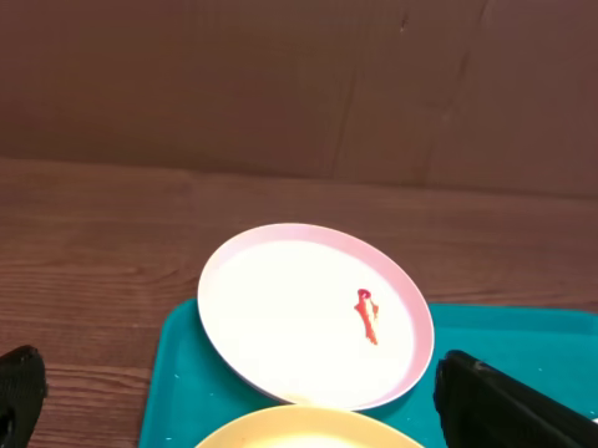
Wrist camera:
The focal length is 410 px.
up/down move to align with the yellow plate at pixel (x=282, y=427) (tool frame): 14.5 centimetres down
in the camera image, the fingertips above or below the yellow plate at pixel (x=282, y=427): above
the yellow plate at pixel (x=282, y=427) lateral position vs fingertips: 2.5 centimetres right
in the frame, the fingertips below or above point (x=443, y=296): below
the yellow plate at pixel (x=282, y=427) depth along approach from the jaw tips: 9.5 centimetres
